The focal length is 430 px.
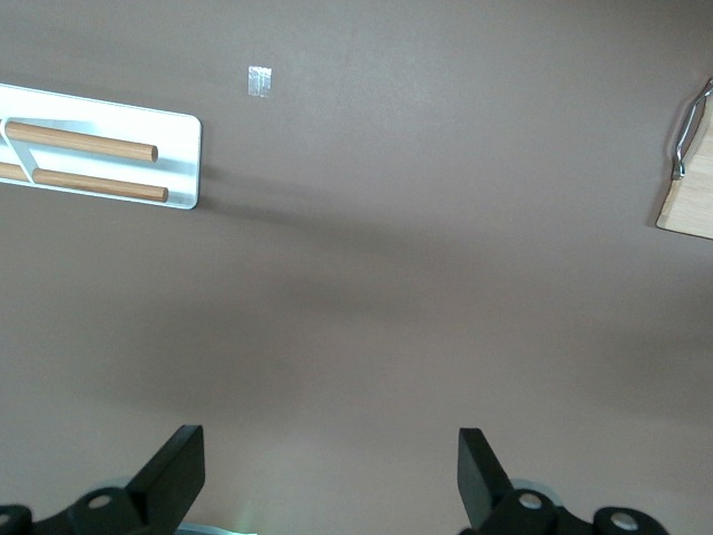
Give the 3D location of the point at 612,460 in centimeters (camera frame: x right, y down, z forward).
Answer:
(38.2, 28.6, 64.9)

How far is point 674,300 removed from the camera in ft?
1.890

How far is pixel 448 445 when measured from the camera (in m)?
0.626

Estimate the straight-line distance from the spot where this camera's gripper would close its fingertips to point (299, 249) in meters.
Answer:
0.386

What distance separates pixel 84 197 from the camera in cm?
50.4

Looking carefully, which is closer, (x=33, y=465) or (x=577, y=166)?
(x=577, y=166)

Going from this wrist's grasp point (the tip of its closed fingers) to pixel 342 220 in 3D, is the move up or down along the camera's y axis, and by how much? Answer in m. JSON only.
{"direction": "up", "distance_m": 0.126}

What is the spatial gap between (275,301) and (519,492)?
468mm

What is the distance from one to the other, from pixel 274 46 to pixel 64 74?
0.231 metres

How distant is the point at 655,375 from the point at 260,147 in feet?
2.031

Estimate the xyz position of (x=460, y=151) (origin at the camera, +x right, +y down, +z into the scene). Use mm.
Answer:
(119, -143, 508)

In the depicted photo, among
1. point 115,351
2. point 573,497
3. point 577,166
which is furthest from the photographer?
point 573,497

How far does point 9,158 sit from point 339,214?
1.220 feet

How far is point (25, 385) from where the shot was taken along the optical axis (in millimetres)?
569

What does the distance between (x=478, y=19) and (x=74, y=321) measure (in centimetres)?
60.5

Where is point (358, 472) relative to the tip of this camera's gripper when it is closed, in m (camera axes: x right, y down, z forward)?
(0.008, 0.231, 0.469)

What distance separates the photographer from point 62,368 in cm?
56.5

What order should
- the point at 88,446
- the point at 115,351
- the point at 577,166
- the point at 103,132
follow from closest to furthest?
the point at 103,132
the point at 577,166
the point at 115,351
the point at 88,446

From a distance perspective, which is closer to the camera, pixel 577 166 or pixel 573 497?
pixel 577 166

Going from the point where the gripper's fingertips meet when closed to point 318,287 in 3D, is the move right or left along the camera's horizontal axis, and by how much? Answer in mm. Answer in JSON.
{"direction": "left", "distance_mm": 43}

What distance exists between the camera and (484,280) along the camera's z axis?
1.824ft

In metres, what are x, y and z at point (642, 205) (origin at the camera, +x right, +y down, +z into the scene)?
(0.354, -0.084, 0.537)

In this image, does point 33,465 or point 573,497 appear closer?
point 33,465

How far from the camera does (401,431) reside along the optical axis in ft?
2.022

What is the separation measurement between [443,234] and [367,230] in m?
0.096

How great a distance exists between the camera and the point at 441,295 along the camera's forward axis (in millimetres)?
559

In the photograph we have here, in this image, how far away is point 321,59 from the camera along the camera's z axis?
0.473 meters
